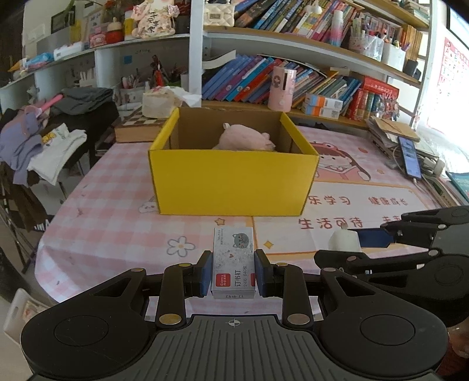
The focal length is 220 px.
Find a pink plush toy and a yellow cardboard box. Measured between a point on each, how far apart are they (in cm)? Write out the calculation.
Pink plush toy: pixel (243, 141), depth ≈ 40.7 cm
Yellow cardboard box: pixel (234, 182), depth ≈ 31.4 cm
Offset across the image ≈ 9.0 cm
Depth offset = 40.7 - 31.4 = 9.3 cm
Distance = √(offset across the image² + depth offset²) = √(9.0² + 9.3²) = 12.9 cm
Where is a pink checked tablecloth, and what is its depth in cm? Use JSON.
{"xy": [111, 223], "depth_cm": 32.3}
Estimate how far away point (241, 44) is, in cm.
77.1
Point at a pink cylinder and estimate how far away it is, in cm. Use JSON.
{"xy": [281, 88], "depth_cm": 66.4}
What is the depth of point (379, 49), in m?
0.534
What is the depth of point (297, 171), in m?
0.309
